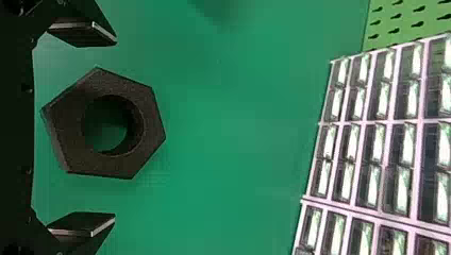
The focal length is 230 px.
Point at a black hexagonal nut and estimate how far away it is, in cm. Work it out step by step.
Pixel: (118, 163)
Edges: (59, 163), (153, 93)
Size in pixels = √((153 - 59)² + (163 - 93)²) = 117 px
True size ≈ 9.2 cm
Distance = focal length · true size / size in pixels = 230 · 9.2 / 117 = 18.1 cm
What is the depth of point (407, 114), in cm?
38.2
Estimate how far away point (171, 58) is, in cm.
27.6
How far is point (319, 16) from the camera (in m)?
0.507
